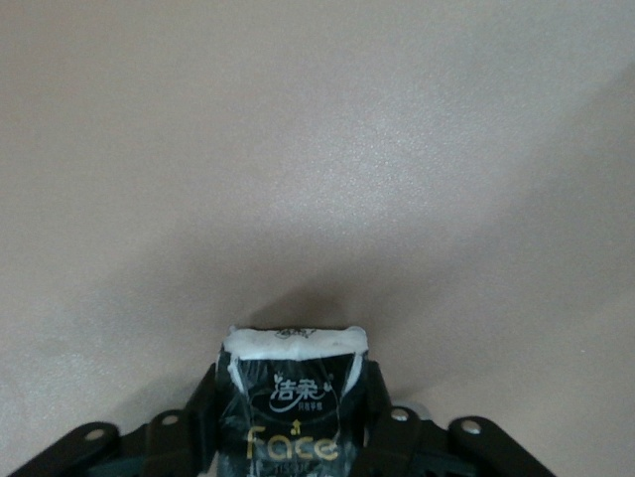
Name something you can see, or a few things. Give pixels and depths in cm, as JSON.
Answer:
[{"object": "packet", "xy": [298, 413], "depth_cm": 12.0}]

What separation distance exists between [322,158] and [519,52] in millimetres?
84

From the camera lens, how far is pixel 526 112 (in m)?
0.144

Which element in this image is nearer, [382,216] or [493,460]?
[493,460]

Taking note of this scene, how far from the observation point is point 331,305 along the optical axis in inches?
5.78

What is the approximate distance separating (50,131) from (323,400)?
0.144 m

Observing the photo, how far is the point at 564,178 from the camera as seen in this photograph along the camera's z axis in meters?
0.144

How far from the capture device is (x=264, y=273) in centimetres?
14.7

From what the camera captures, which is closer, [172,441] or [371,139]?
[172,441]

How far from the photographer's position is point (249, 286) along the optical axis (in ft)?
0.483

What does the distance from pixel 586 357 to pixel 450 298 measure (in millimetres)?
57

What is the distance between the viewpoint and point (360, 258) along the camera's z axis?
0.146 m

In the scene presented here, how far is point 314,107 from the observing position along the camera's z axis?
14.5 cm

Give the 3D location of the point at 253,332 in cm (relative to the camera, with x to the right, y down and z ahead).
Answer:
(-2.3, 3.1, 13.1)

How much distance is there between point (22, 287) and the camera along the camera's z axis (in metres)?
0.149

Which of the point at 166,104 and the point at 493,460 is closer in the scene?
the point at 493,460

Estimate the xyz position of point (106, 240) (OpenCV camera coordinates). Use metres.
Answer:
(-0.083, 0.000, 0.148)

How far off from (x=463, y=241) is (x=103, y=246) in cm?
13.9
